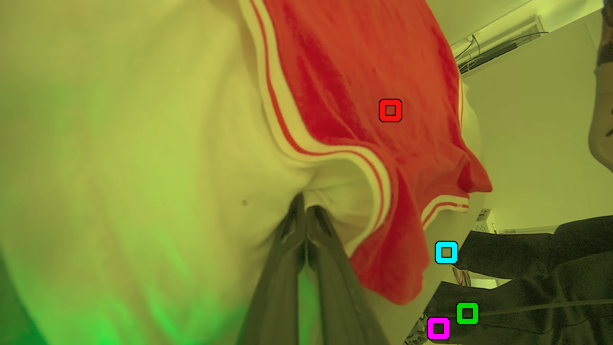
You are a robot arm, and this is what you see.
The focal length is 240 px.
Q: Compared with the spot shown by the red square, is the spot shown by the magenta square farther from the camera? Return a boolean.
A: True
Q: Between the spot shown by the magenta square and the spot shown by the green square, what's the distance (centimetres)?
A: 9.3 centimetres.
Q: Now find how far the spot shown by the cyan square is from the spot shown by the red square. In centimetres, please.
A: 15.1 centimetres.
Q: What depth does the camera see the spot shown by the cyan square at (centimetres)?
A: 22.0 centimetres.
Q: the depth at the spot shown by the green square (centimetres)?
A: 58.1 centimetres.
